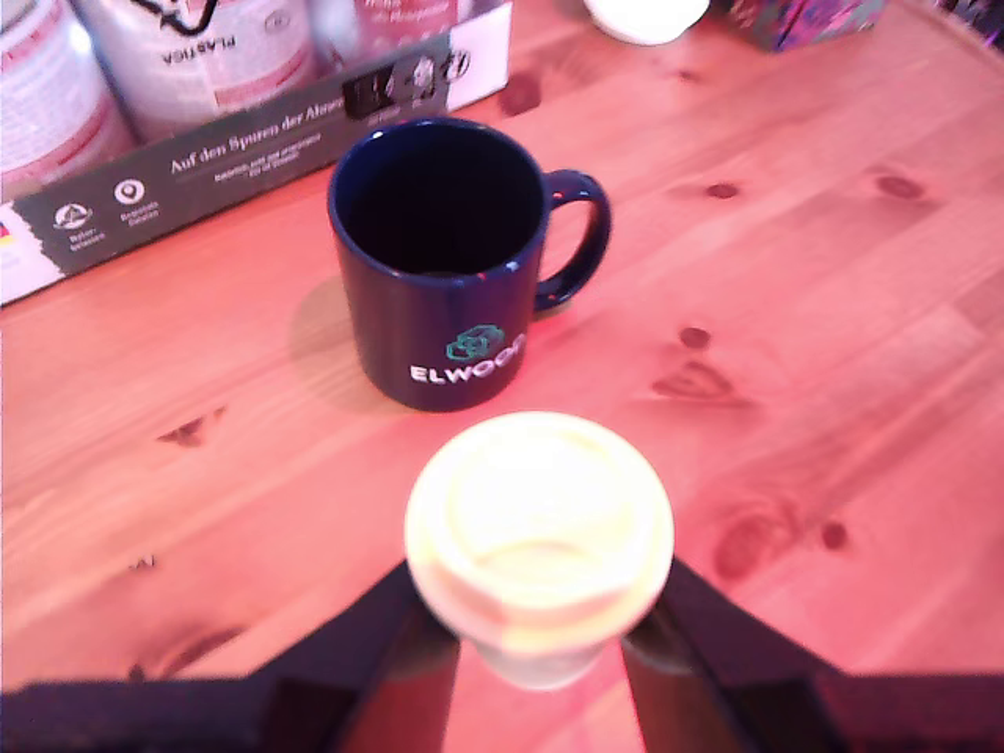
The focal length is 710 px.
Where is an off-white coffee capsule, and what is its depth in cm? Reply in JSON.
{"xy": [540, 526], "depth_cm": 9.3}
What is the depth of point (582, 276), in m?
0.335
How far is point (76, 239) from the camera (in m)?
0.327
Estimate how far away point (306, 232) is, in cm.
36.9
